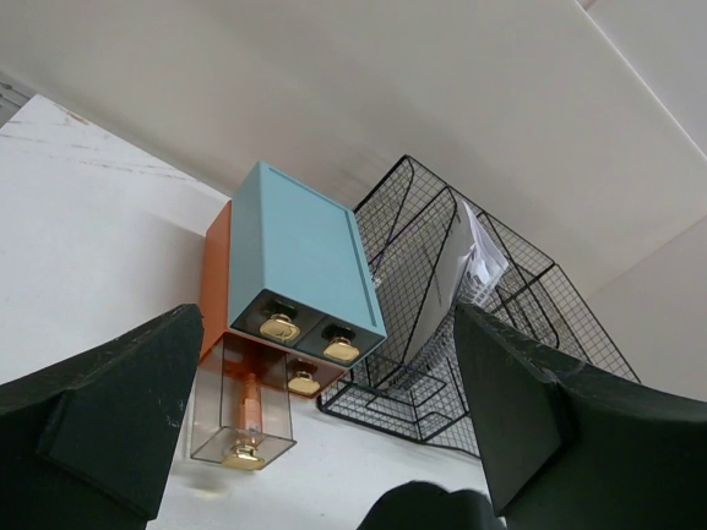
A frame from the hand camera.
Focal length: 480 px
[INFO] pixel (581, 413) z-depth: 7.1 centimeters
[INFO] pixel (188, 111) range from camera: 71.1 centimeters
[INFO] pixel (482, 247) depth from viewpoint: 62.2 centimeters
